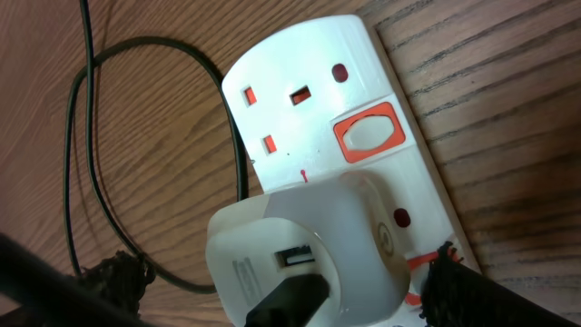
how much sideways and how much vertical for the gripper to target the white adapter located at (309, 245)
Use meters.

0.006 to the right, 0.016 up

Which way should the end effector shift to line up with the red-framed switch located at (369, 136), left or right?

right

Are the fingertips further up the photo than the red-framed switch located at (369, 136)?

no

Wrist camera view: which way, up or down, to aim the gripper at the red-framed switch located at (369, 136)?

up

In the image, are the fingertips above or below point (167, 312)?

above

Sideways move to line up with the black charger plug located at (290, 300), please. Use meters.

0.001 to the right

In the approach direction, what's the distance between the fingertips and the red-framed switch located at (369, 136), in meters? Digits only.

0.026

